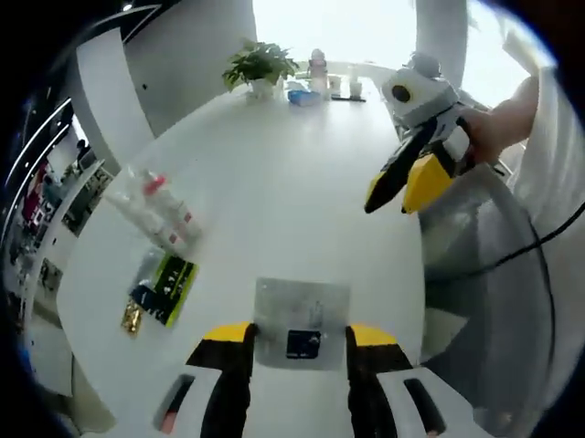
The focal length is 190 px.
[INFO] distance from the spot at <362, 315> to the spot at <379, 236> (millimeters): 131
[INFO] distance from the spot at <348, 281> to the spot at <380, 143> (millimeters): 412
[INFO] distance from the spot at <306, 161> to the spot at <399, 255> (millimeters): 289
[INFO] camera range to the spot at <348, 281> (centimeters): 26.1
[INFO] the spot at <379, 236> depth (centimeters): 29.7
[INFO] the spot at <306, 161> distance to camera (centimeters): 42.3
